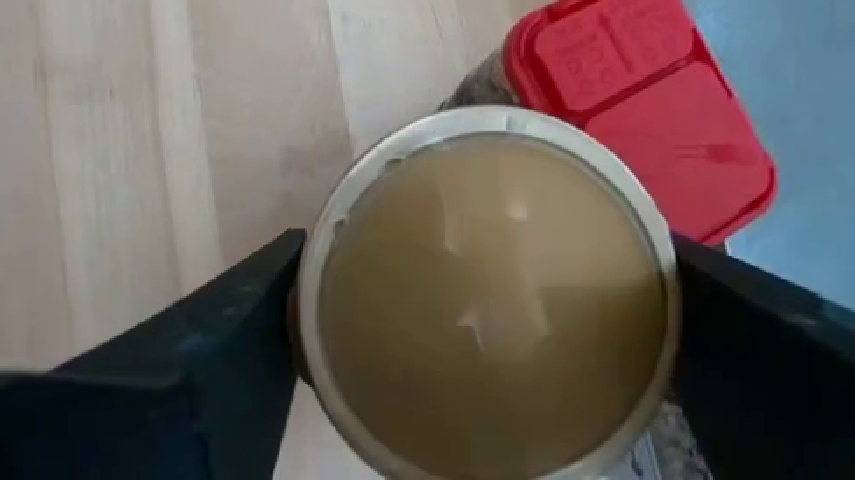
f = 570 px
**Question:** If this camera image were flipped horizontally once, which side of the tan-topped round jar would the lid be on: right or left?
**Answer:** right

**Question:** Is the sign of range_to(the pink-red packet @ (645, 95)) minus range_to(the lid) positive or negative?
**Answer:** positive

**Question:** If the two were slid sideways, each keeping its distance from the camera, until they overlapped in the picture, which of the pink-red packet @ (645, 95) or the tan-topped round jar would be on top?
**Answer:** the tan-topped round jar

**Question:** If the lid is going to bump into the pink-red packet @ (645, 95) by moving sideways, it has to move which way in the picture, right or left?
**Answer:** right

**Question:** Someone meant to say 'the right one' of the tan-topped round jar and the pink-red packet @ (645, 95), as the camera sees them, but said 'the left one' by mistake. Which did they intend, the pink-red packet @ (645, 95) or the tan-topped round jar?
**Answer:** the pink-red packet

